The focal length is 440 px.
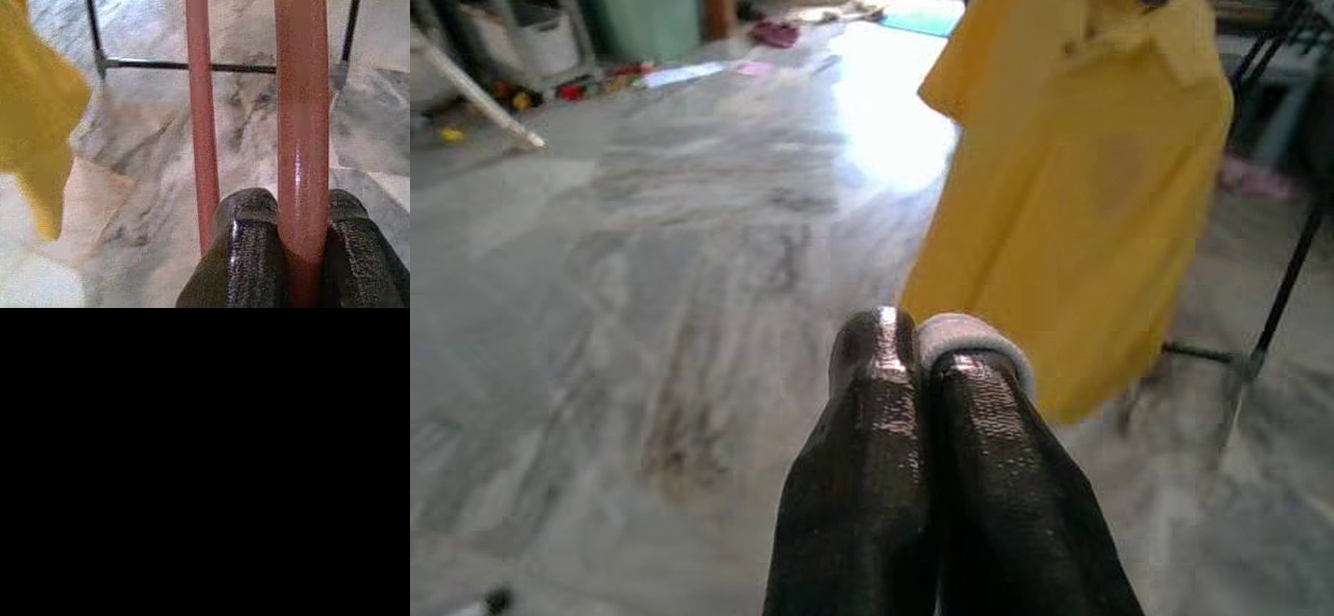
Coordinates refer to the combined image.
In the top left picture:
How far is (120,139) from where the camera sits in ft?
3.19

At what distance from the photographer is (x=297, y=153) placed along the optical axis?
0.07 m

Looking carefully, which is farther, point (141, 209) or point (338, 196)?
point (141, 209)

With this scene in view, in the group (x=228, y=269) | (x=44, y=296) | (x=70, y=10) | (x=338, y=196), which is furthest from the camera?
(x=70, y=10)

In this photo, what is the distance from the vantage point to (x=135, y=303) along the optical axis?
2.529 feet

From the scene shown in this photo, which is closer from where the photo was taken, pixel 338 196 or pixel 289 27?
pixel 289 27

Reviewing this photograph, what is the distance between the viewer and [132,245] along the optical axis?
830 millimetres

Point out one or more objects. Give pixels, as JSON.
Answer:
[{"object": "pink hanger", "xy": [300, 93]}]

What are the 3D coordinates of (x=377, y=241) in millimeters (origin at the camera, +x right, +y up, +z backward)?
(28, -14, -69)

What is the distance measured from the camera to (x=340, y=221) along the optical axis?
0.239 feet

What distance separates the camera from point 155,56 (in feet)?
3.68

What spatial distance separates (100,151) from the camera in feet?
3.14

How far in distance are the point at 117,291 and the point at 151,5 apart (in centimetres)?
79.1

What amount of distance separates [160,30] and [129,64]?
0.18 meters

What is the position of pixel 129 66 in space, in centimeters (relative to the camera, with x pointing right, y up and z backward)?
(-17.4, 20.4, -105.8)

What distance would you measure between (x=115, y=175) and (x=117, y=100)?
0.660ft

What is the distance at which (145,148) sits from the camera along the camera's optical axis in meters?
0.96

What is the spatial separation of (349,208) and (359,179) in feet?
2.86
